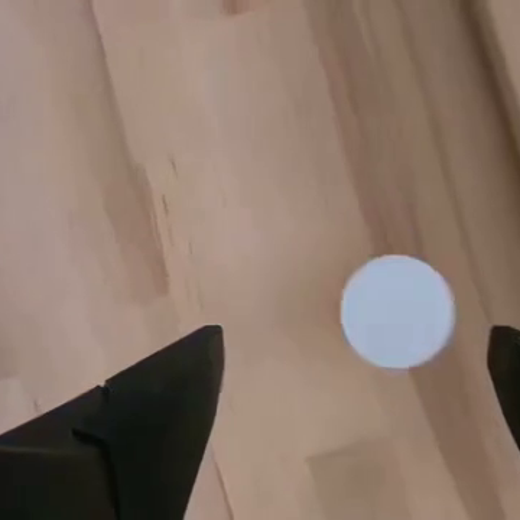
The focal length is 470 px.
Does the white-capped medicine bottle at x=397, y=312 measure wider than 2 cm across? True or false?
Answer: true
